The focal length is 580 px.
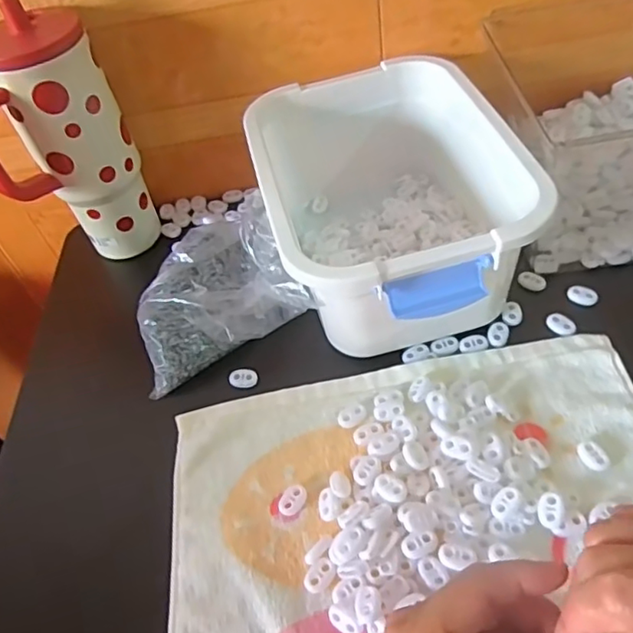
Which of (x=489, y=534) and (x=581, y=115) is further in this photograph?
(x=581, y=115)

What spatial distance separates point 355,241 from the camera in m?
0.547

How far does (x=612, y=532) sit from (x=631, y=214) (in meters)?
0.353

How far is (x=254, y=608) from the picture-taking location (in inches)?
14.13

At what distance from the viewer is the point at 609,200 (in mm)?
510

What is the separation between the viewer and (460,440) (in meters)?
0.392

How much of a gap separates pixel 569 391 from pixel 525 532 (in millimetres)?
114

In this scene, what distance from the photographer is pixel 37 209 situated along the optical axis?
2.165 ft

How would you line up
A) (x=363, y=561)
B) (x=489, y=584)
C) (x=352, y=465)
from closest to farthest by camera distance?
(x=489, y=584), (x=363, y=561), (x=352, y=465)

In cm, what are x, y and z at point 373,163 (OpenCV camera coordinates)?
(5.7, -15.4, 58.6)

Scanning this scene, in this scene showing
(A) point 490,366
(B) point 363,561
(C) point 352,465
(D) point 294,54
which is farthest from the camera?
(D) point 294,54

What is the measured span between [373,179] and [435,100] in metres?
0.102

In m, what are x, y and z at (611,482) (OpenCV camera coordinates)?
(0.190, 0.107, 0.376)

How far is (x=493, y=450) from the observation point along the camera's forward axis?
15.30 inches

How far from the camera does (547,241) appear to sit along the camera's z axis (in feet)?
1.667

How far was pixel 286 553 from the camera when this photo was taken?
378 millimetres

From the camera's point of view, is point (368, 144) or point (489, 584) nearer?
point (489, 584)

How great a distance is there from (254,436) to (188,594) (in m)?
0.115

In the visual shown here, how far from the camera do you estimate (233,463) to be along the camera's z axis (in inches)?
16.83

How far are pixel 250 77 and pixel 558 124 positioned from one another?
0.966 feet

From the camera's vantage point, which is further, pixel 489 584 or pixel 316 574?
pixel 316 574

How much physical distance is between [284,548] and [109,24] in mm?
452

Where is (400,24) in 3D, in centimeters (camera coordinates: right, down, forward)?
(7.5, -26.0, 51.8)
